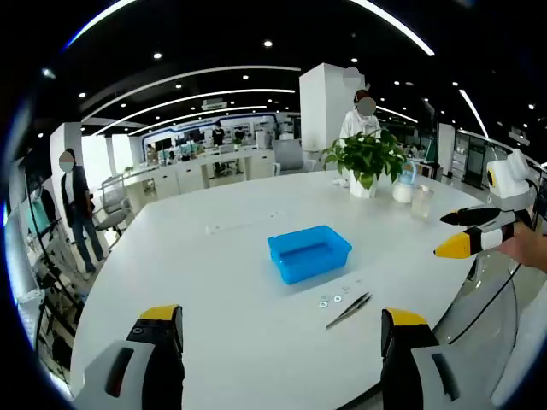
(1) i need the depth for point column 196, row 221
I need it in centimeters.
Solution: Roughly 60.3 cm.
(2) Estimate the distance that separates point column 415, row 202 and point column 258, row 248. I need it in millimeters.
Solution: Somewhere around 626 mm.
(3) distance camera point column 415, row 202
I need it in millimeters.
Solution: Roughly 591 mm.
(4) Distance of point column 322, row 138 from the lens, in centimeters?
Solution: Depth: 248.9 cm.
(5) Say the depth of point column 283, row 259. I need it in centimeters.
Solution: It's about 42.5 cm away.
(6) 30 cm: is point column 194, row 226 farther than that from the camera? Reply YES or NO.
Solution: YES
